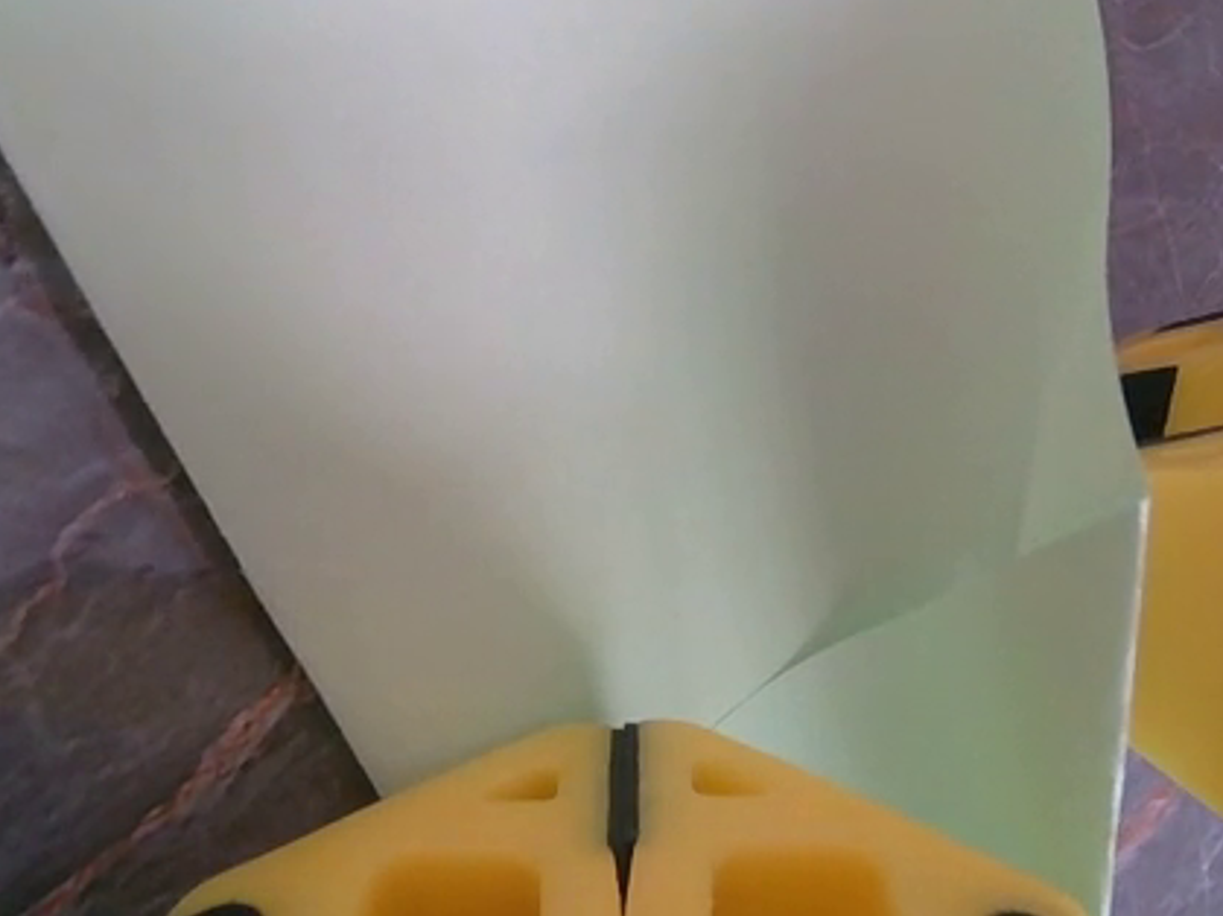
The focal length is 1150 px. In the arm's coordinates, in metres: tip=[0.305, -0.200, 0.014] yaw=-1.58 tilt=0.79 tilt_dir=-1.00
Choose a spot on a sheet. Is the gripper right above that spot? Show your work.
Sheet: pixel (564, 211)
Spot straight below the gripper: (584, 764)
Offset right in the picture ~ -0.004 m
Offset up in the picture ~ 0.047 m
Picture right, in the arm's axes = (cos(yaw), sin(yaw)) = (cos(-1.58), sin(-1.58)) = (-0.009, -1.000)
Picture up, in the arm's axes = (-sin(yaw), cos(yaw)) = (1.000, -0.009)
Move = offset right * picture right + offset up * picture up = -0.004 * (-0.009, -1.000) + 0.047 * (1.000, -0.009) = (0.047, 0.004) m
Target = tip + move = (0.305, -0.200) + (0.047, 0.004) = (0.352, -0.196) m
Distance to move = sqrt(0.047**2 + 0.004**2) = 0.047 m
Lined up (within 0.02 m)? 0.047 >= 0.02, so no
